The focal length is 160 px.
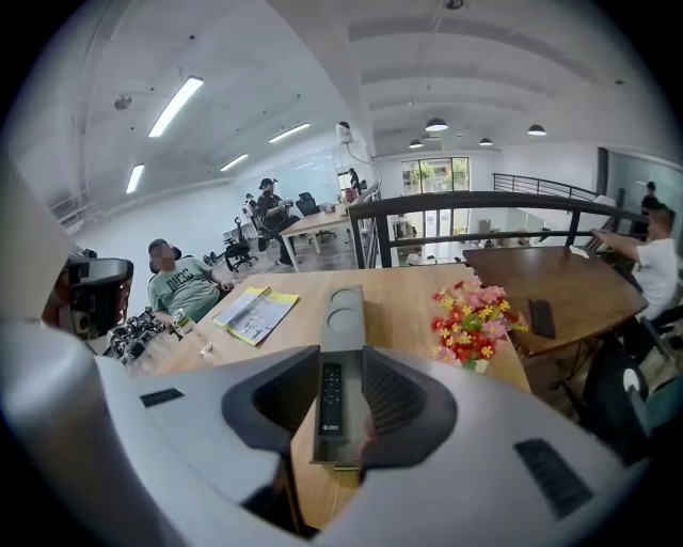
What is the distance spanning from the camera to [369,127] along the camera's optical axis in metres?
2.463

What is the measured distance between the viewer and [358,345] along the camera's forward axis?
0.330m

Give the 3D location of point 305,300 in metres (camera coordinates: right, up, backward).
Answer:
(-0.141, -0.123, -0.622)

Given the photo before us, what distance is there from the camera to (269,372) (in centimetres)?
6.2

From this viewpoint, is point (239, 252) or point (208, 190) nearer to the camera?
point (239, 252)

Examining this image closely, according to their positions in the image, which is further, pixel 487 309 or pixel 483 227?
pixel 483 227

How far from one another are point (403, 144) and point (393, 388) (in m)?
6.826

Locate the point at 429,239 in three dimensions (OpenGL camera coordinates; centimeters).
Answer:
(48.9, 16.6, -81.9)

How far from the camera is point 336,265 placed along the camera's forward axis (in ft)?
8.442

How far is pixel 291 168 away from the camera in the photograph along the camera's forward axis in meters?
4.584

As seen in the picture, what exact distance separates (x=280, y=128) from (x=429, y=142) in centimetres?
487.4

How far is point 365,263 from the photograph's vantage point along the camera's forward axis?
0.994 metres

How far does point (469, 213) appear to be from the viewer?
4.660 m

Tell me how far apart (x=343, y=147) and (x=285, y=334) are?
17.508ft

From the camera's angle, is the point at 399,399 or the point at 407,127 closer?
the point at 399,399

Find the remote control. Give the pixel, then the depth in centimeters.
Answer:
(330, 402), 27.1 centimeters

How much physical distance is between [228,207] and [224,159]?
1773 mm

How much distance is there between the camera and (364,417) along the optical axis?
0.790ft
